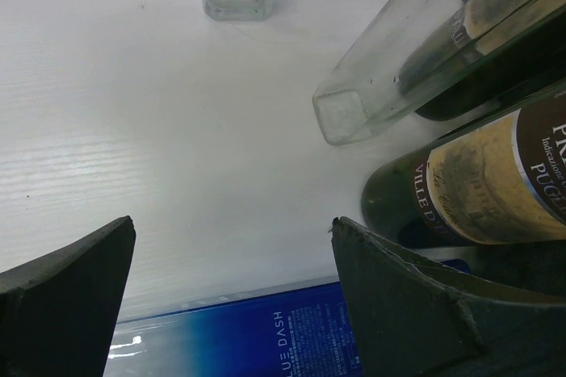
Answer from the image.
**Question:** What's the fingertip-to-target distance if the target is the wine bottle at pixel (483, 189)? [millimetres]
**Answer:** 129 mm

